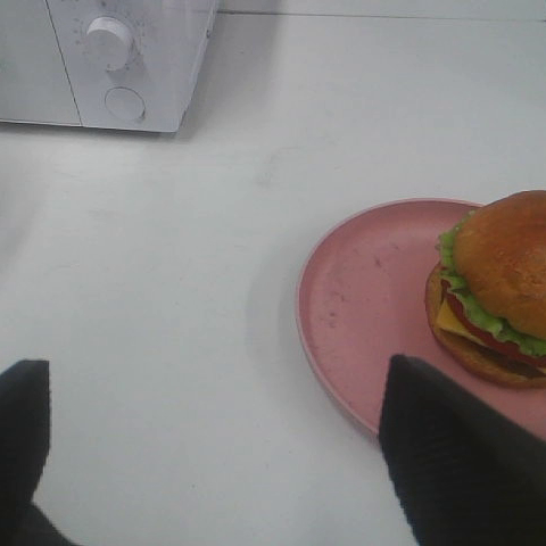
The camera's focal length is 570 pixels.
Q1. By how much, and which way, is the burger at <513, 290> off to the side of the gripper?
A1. Looks like 16.0 cm right.

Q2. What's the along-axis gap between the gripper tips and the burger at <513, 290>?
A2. About 17.0 cm, forward only.

